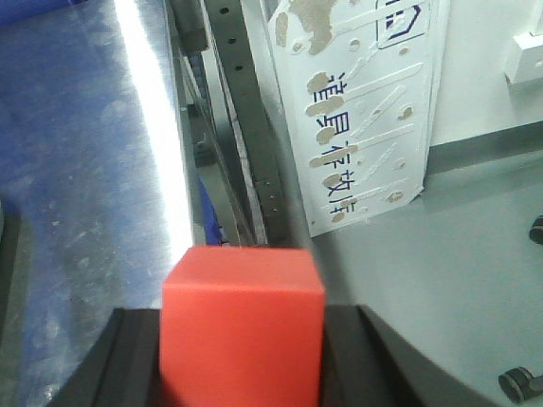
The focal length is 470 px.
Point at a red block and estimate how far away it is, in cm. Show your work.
Position in the image: (243, 308)
Edges: (161, 337), (321, 346)
Apparent size = √((321 − 161)² + (346 − 337)²) = 160 px
Physical size ≈ 3.1 cm
Depth = focal length × physical size ÷ apparent size = 470 × 3.1 ÷ 160 = 9.1 cm
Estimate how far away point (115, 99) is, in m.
0.397
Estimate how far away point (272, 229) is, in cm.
114.6
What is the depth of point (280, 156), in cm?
106.7
